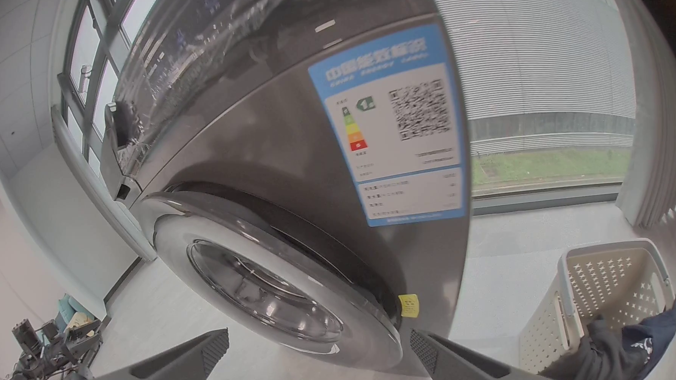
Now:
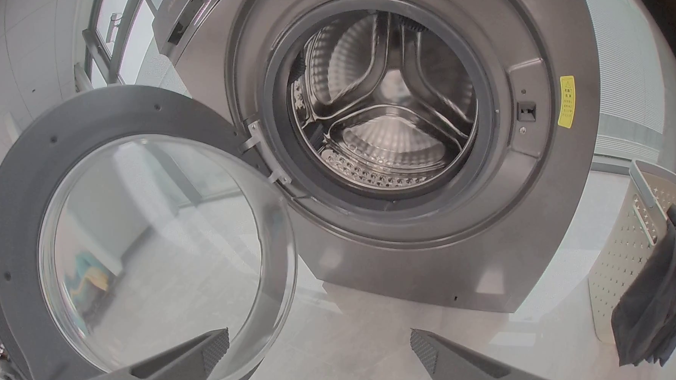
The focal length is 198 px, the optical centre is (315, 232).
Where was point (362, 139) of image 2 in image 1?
hidden
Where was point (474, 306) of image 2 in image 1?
[398, 372]
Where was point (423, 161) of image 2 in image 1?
hidden
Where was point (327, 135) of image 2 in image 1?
hidden
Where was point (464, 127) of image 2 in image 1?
hidden
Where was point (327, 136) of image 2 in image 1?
hidden
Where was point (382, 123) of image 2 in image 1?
hidden
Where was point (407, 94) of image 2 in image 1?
hidden
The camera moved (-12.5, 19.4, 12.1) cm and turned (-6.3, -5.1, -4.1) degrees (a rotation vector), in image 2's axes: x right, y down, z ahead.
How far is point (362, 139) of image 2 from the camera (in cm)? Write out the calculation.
In image 1: hidden, so can't triangulate
Depth by eye ≈ 51.8 cm
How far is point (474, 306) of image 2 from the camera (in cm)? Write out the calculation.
In image 1: (398, 372)
Lens distortion: too large to triangulate
Depth by eye ≈ 37.4 cm
